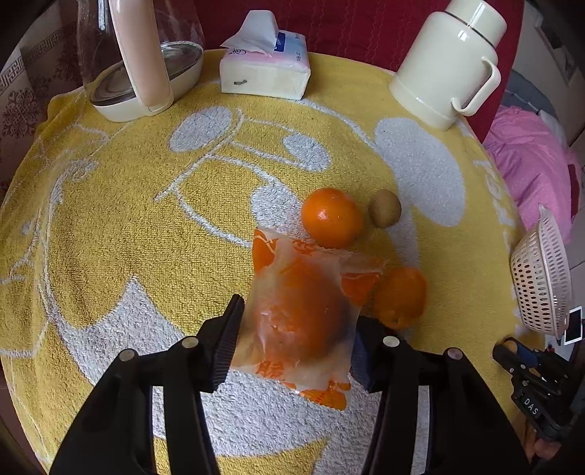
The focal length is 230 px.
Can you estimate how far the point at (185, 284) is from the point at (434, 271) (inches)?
The distance is about 7.7 inches.
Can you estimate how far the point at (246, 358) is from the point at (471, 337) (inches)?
The distance is about 8.1 inches.
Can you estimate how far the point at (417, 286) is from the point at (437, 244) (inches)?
The distance is about 3.2 inches.
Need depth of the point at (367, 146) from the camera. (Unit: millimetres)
I'd estimate 202 millimetres.
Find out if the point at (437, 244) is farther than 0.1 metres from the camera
yes
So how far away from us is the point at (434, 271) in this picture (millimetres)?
166 millimetres or so.
